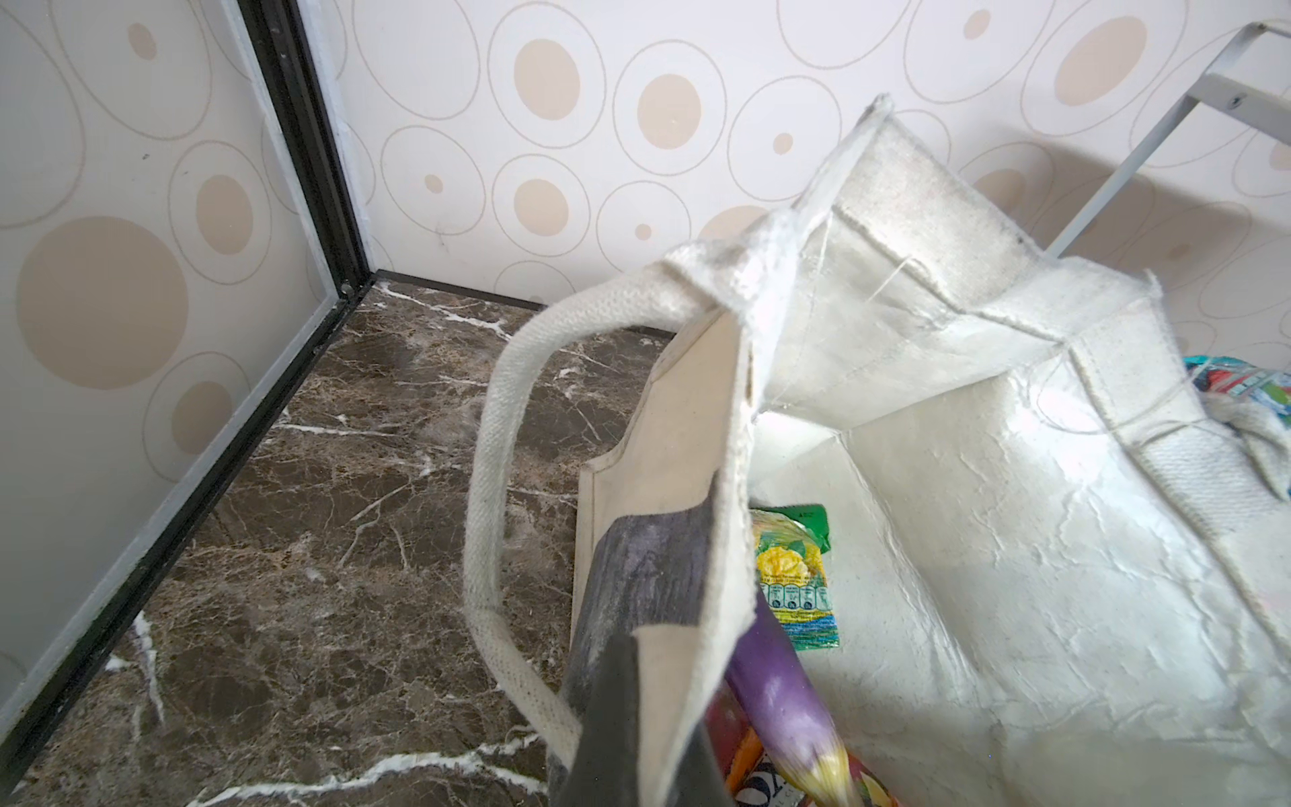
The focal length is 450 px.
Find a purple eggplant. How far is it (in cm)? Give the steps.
Location: (768, 682)
Edge pixels: (753, 727), (816, 694)
Span in pixels = √((816 - 753)² + (727 - 694)²) = 71 px
Real span ≈ 3.0 cm
Depth = focal length · real span / span in pixels = 450 · 3.0 / 71 = 19.0 cm
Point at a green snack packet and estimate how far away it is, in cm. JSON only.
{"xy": [791, 567], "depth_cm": 25.8}
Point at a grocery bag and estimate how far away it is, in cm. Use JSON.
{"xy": [903, 371], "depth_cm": 21.1}
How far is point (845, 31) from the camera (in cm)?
36.7
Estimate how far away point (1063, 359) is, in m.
0.187
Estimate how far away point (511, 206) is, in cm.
48.3
